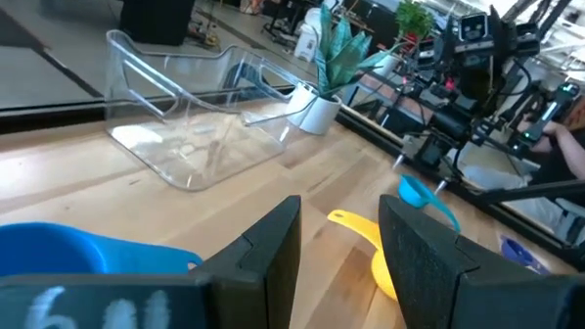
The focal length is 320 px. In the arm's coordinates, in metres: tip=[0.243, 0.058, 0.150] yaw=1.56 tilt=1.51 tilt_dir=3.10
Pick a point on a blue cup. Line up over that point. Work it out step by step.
Blue cup: pixel (44, 249)
Where the gripper would land: below the picture
Gap right in the picture ≈ -0.128 m
Gap up in the picture ≈ 0.056 m
Picture right, in the arm's axes = (cos(yaw), sin(yaw)) = (cos(1.56), sin(1.56)) = (0.011, 1.000)
Picture up, in the arm's axes = (-sin(yaw), cos(yaw)) = (-1.000, 0.011)
Move = gap right × picture right + gap up × picture up = -0.128 × (0.011, 1.000) + 0.056 × (-1.000, 0.011) = (-0.057, -0.127) m
New position = tip + move = (0.243, 0.058) + (-0.057, -0.127) = (0.186, -0.069) m
Distance to move = √((-0.057)² + (-0.127)²) = 0.139 m
Lined up to begin with (within 0.02 m)? 0.139 ≥ 0.02, so no
